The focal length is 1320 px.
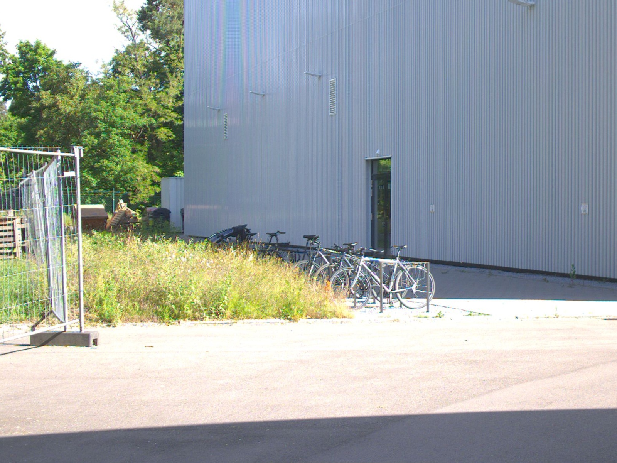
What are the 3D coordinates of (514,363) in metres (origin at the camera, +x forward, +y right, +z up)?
(12.46, 1.94, -1.23)

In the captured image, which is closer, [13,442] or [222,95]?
[13,442]

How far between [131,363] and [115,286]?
539 centimetres

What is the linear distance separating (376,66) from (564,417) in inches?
1242

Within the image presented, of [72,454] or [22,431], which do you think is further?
[22,431]

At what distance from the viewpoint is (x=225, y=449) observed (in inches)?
321

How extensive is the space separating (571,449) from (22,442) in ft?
11.5

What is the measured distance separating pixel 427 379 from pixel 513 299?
1112 centimetres

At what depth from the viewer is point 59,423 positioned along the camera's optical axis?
9.12 m

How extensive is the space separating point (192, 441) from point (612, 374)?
485 centimetres

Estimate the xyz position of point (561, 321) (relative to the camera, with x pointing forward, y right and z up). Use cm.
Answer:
(1851, 356, -125)

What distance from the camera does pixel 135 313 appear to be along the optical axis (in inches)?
690

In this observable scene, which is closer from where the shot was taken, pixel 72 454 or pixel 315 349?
pixel 72 454

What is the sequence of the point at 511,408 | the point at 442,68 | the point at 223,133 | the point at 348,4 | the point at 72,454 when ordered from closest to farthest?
1. the point at 72,454
2. the point at 511,408
3. the point at 442,68
4. the point at 348,4
5. the point at 223,133

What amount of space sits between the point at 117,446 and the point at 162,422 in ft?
2.76

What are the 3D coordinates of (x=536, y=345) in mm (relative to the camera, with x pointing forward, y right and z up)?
(14134, 2440, -1218)

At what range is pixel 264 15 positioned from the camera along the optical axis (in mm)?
54089

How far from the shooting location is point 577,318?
19047 millimetres

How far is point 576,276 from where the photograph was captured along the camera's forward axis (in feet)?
91.9

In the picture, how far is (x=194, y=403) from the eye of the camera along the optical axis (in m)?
9.91

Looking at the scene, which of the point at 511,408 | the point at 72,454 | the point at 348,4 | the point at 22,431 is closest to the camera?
the point at 72,454

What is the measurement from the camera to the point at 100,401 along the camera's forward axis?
10052mm

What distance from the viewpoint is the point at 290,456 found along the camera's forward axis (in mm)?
7935
